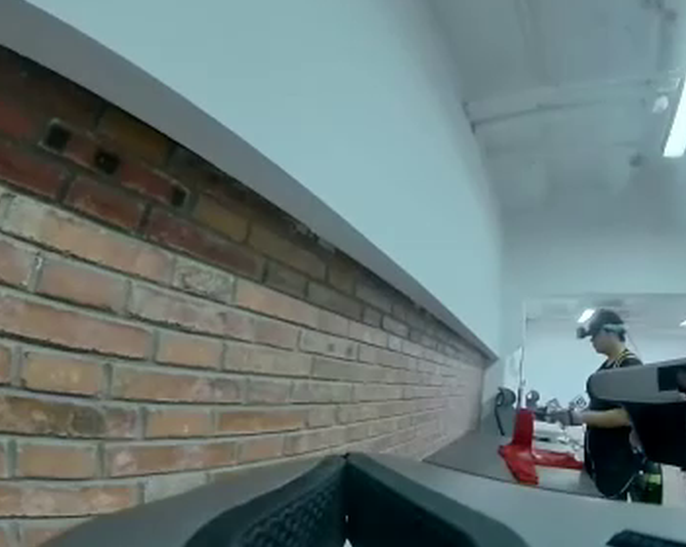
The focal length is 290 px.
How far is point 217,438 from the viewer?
43.7 centimetres

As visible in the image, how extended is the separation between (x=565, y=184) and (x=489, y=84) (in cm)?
155.6

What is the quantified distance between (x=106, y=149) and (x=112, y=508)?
0.513m

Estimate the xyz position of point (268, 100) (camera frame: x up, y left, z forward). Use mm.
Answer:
(261, 108, 413)

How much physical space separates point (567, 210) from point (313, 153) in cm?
333.0

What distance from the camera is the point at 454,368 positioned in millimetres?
1686

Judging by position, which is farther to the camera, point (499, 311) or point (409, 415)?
point (499, 311)

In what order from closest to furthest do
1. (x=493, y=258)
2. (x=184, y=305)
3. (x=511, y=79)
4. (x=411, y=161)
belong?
(x=184, y=305)
(x=411, y=161)
(x=511, y=79)
(x=493, y=258)

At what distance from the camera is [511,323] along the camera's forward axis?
2664 millimetres

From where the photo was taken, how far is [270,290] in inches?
22.68

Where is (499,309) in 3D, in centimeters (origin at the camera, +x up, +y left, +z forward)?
(-30.6, -144.4, 253.9)

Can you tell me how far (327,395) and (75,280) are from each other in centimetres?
58.0

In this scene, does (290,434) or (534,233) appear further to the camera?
(534,233)

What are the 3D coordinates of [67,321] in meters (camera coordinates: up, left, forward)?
(-0.049, 0.347, 0.287)

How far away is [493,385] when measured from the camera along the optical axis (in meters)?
2.549

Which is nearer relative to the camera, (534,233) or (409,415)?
(409,415)

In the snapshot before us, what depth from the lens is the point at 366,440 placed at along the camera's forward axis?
82.7 cm

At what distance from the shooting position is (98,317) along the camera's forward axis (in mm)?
321

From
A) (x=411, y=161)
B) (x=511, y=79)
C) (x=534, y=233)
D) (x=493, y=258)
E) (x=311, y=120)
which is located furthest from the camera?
(x=534, y=233)

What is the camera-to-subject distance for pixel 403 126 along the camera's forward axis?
0.844 metres

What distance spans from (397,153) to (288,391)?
667mm

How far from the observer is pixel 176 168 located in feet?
1.417

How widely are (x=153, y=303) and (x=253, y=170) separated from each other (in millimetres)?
250
